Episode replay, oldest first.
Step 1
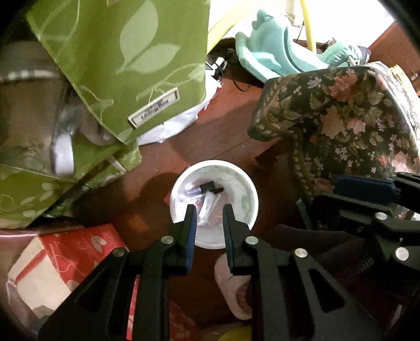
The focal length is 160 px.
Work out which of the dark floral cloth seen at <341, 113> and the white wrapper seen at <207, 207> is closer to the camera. It's the dark floral cloth.
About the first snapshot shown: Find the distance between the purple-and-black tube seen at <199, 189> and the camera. Around 48.1cm.
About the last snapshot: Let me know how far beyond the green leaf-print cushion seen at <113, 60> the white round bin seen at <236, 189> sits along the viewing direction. 32.8cm, approximately.
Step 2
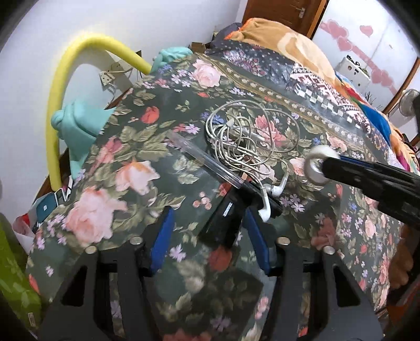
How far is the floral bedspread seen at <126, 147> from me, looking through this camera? Approximately 14.9cm.
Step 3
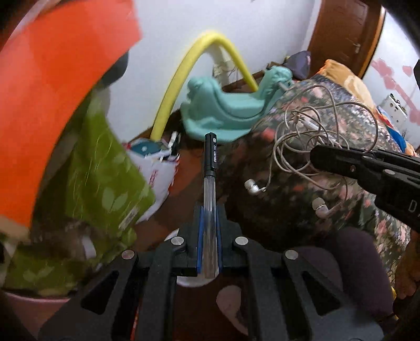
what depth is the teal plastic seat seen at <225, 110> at 74.6cm from the camera.
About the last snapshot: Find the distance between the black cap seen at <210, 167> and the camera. Maybe 13.8cm.
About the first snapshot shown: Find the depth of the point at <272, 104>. It's 27.8cm away.
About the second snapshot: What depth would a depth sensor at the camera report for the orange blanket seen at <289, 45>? I'd estimate 29.9cm.
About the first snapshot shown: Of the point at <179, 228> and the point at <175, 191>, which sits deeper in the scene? The farther one is the point at <175, 191>.
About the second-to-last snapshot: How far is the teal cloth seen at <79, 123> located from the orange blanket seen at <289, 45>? About 65.8cm.
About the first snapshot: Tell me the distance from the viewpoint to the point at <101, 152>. The depth is 17.7cm.
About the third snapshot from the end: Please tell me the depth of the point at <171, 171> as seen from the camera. The point at <171, 171> sits about 51.5cm away.
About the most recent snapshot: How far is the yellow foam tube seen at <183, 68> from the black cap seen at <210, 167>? 73.9cm or so.
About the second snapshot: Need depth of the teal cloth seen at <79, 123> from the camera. Roughly 36.6cm from the viewpoint.
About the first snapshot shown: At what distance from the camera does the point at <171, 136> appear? Close to 52.1cm.
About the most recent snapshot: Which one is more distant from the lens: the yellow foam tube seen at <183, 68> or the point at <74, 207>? The yellow foam tube seen at <183, 68> is deeper.
